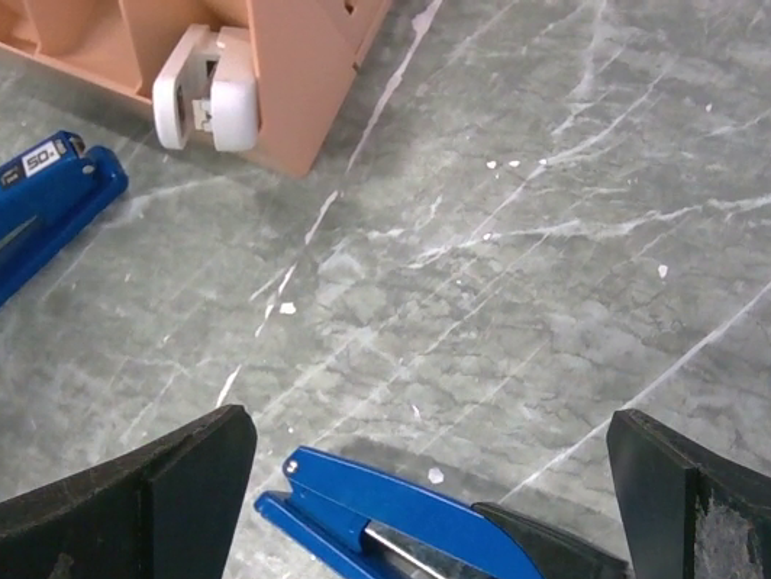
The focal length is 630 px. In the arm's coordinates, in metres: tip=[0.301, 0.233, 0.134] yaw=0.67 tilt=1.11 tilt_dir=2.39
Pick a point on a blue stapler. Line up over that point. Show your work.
Blue stapler: pixel (380, 526)
Spot straight below the gripper: (525, 450)
Gap right in the picture ≈ -0.057 m
Gap up in the picture ≈ -0.030 m
Picture right, in the arm's axes = (cos(yaw), sin(yaw)) = (cos(0.67), sin(0.67)) = (0.784, 0.621)
Picture up, in the arm's axes = (-sin(yaw), cos(yaw)) = (-0.621, 0.784)
Move = gap right × picture right + gap up × picture up = -0.057 × (0.784, 0.621) + (-0.030) × (-0.621, 0.784) = (-0.026, -0.059) m
Target = tip + move = (0.301, 0.233) + (-0.026, -0.059) = (0.275, 0.174) m
Distance to move = √((-0.026)² + (-0.059)²) = 0.064 m
Already lined up (within 0.02 m)? 0.064 ≥ 0.02, so no
